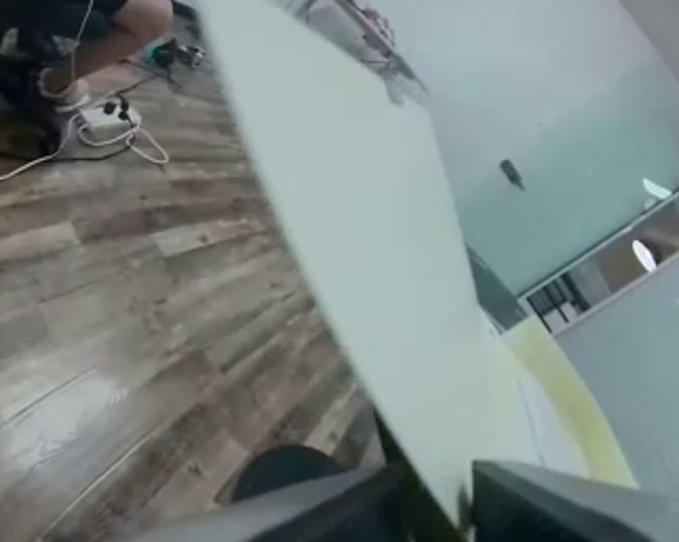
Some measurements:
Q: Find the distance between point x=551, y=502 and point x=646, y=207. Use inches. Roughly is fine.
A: 96 in
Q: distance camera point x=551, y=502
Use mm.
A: 56 mm
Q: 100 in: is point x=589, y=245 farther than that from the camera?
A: nope
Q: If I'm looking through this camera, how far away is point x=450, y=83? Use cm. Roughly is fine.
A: 191 cm
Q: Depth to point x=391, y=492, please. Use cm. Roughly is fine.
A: 8 cm
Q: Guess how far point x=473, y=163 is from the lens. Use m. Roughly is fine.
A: 1.94 m
